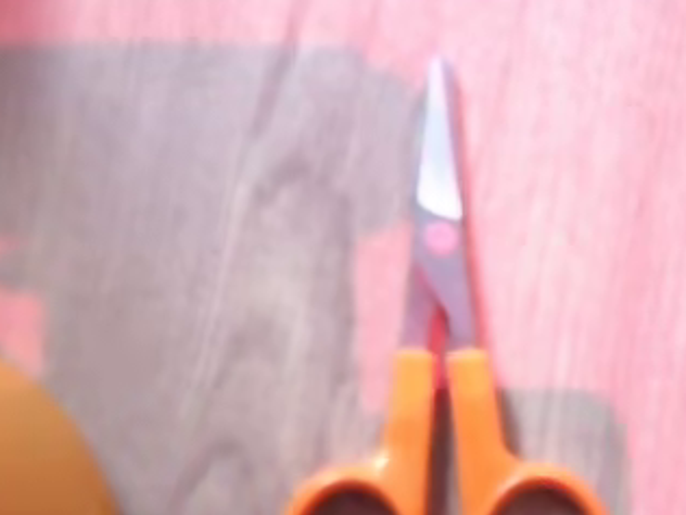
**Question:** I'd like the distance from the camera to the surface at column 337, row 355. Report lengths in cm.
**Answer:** 15.9 centimetres.

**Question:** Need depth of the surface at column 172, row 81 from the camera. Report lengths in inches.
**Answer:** 6.5 inches.

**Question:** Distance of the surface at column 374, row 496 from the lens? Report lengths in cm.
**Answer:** 15.6 centimetres.

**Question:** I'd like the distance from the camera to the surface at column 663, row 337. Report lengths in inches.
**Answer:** 6.1 inches.

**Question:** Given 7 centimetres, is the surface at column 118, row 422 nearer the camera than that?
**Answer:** Nope.

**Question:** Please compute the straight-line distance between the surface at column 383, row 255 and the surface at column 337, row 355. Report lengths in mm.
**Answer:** 18 millimetres.

